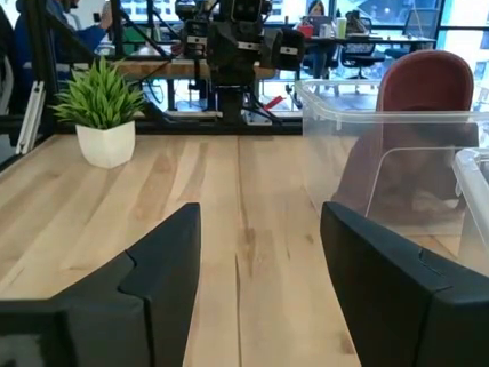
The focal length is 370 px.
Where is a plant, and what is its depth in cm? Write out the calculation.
Location: (102, 102)
Opposite edges: (73, 73), (117, 125)
Size in pixels = sqrt((117 - 73)^2 + (125 - 73)^2) = 68 px
Real size: about 9.8 cm
Distance from the camera = focal length * real size / size in pixels = 370 * 9.8 / 68 = 53.3 cm
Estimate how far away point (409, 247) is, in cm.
7.5
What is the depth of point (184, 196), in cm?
51.2
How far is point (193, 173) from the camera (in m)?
0.58
